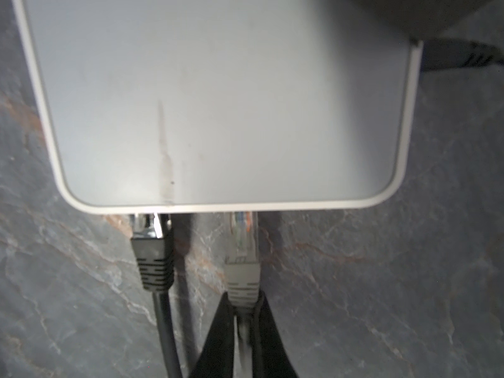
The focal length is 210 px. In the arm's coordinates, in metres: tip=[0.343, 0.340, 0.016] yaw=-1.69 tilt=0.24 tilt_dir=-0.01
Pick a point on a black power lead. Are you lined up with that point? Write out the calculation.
Black power lead: at (446, 53)
Going straight down, the gripper lands at: (238, 295)
Error right in the picture ≈ 0.060 m
Error up in the picture ≈ 0.090 m
Picture right, in the arm's axes = (cos(yaw), sin(yaw)) = (cos(-1.69), sin(-1.69)) = (-0.119, -0.993)
Picture up, in the arm's axes = (-sin(yaw), cos(yaw)) = (0.993, -0.119)
Move = error right × picture right + error up × picture up = 0.060 × (-0.119, -0.993) + 0.090 × (0.993, -0.119) = (0.082, -0.070) m
New position = tip + move = (0.343, 0.340) + (0.082, -0.070) = (0.425, 0.270) m
Distance to move = √(0.082² + (-0.070)²) = 0.108 m
Lined up (within 0.02 m)? 0.108 ≥ 0.02, so no
